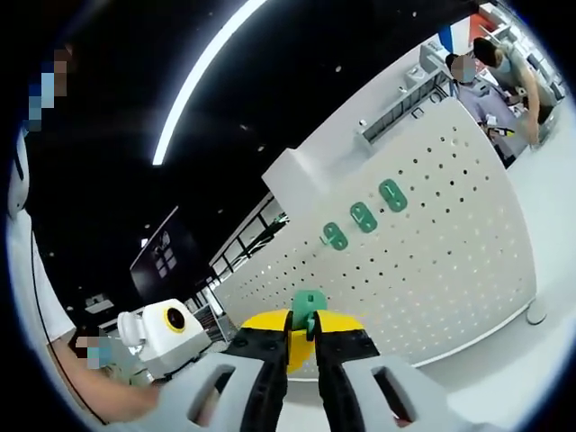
How far off is the white perforated mounting plate located at 432,243 from whoever took this picture? Give it in centimeters. No need to be exact. Just the number. 21
I'd like the distance from the camera to the green hook assembly located at 307,304. Give it in centimeters. No need to be exact. Just the number. 12
Can you see whether the spot at 310,345 or the spot at 266,176 is farther from the camera? spot at 266,176
please estimate depth for the spot at 450,221
Give it in centimeters. No need to be exact. Just the number. 19
How much distance separates the camera from the spot at 310,131? Give it in centimeters. No need to be exact. Just the number. 296
Work out how far the spot at 357,298 is from the camera's viewpoint. Give it in centimeters. No need to be exact. Just the number. 28
Could you estimate how far the spot at 291,160 is from the camera? Give it in centimeters. No need to be exact. Just the number. 293
